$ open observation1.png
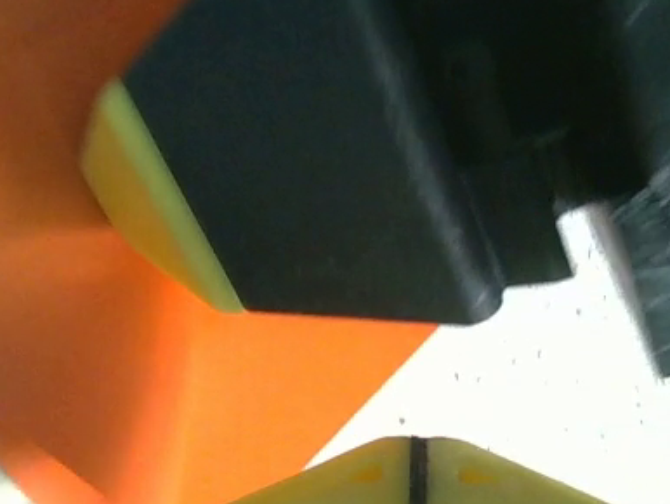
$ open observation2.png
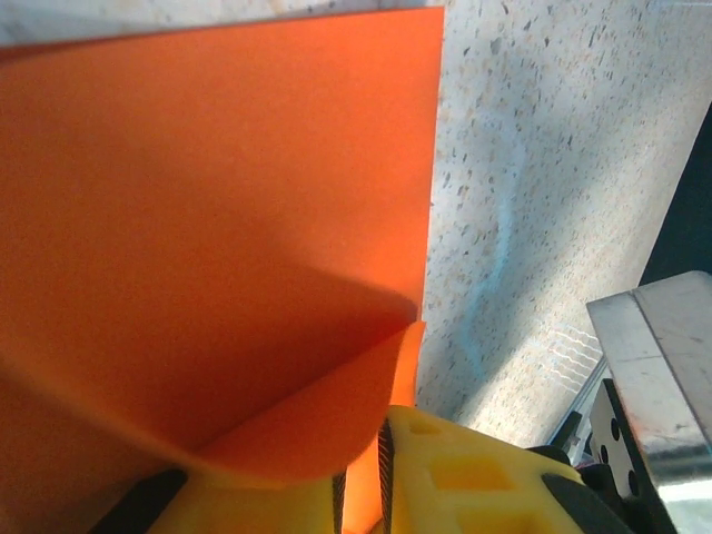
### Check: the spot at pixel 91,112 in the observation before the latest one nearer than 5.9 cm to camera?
No

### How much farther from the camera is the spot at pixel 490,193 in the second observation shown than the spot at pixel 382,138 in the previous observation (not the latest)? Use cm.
3.7

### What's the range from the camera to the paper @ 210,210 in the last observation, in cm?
5.6

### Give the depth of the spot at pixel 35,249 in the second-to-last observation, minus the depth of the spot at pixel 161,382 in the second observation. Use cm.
5.8

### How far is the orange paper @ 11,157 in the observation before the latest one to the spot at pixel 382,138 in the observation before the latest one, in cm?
6.9

